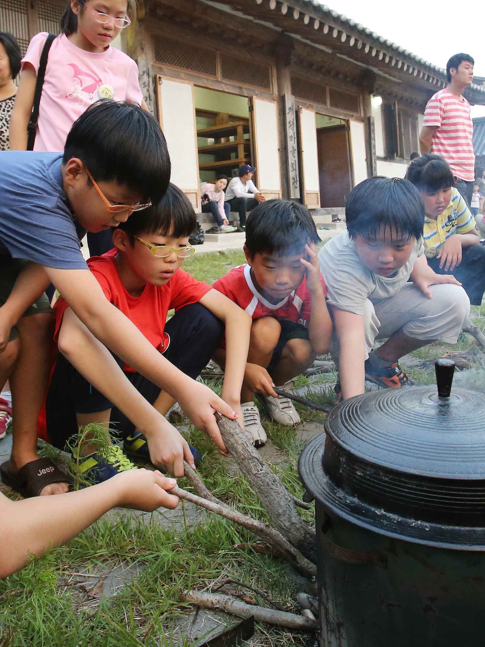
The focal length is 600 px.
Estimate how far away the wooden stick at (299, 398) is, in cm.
293.0
